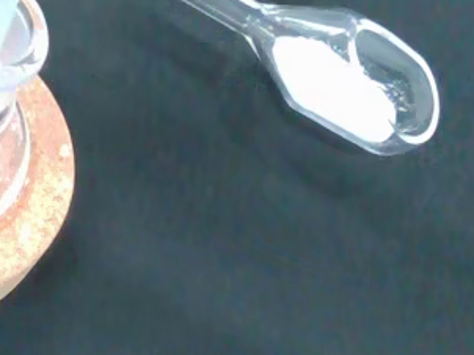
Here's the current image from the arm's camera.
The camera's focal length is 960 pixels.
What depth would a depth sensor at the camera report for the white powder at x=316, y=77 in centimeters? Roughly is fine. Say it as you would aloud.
thirty-two centimetres
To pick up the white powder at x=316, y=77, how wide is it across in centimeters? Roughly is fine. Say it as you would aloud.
two centimetres
